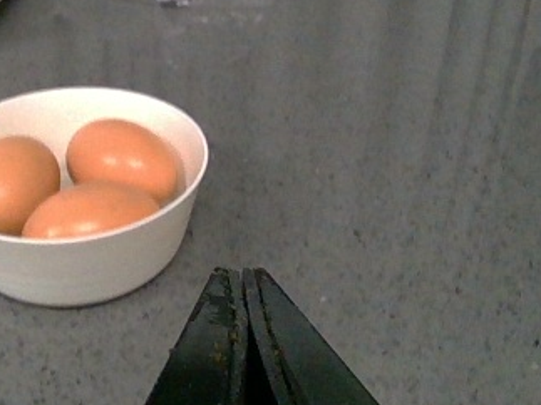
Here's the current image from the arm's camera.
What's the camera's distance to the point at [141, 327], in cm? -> The camera is 25.9 centimeters from the point at [141, 327].
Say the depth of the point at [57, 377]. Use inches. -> Around 9.3 inches.
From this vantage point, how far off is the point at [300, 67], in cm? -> About 46.4 centimeters from the camera.
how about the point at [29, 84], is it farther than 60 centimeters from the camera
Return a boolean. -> false
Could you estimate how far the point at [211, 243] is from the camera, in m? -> About 0.304 meters from the camera.
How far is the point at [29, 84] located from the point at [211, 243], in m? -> ~0.202 meters
